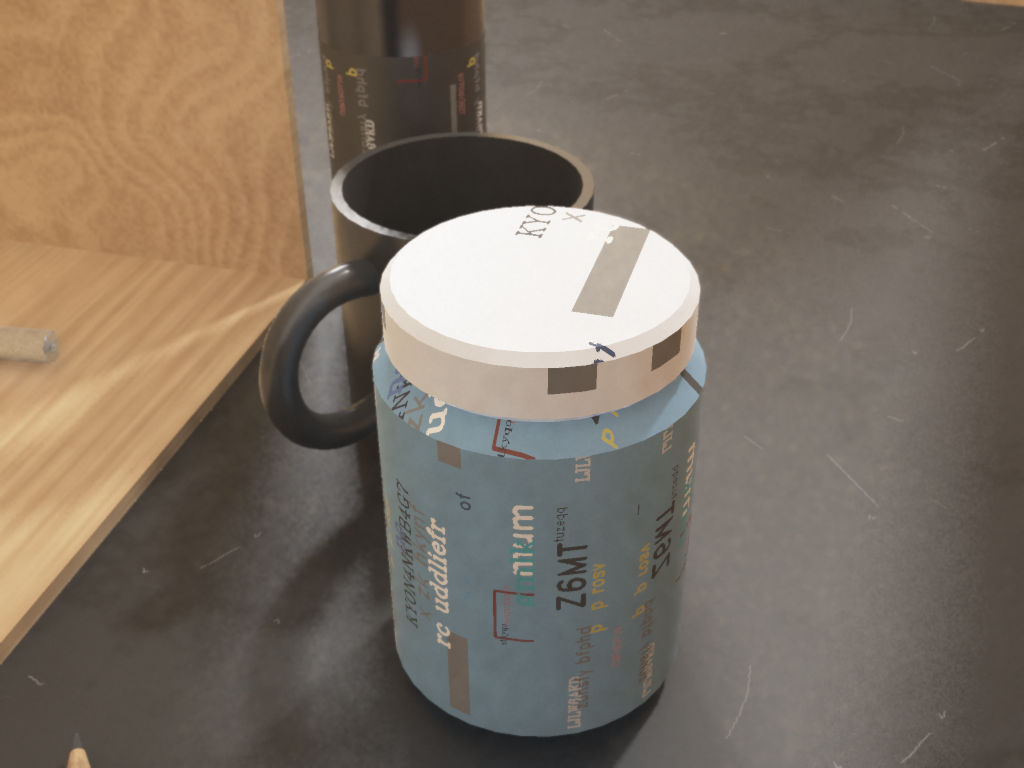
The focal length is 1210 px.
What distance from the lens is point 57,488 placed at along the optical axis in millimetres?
333

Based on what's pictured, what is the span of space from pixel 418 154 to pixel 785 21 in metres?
0.403

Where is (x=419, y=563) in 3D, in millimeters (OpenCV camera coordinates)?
(-19, 37, 246)

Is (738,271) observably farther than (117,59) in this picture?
Yes

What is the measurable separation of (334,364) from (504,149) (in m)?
0.091

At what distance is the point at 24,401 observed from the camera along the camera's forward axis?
36.8cm

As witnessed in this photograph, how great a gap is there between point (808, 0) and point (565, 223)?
53.4 centimetres

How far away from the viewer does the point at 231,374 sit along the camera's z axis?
0.383 m

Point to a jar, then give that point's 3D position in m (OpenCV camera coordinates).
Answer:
[538, 463], at (0.005, 0.014, 0.219)

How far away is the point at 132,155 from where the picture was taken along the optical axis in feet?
1.380

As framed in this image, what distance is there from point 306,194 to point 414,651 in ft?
0.918

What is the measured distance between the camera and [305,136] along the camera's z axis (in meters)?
0.552

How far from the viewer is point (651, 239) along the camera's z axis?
0.246 metres

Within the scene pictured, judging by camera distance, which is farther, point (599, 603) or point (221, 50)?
point (221, 50)

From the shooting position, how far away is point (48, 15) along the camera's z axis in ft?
1.308

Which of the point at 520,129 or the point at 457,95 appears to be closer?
the point at 457,95

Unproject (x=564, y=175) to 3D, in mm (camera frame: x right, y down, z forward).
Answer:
(15, -60, 346)

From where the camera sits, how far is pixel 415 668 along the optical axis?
26.8 centimetres
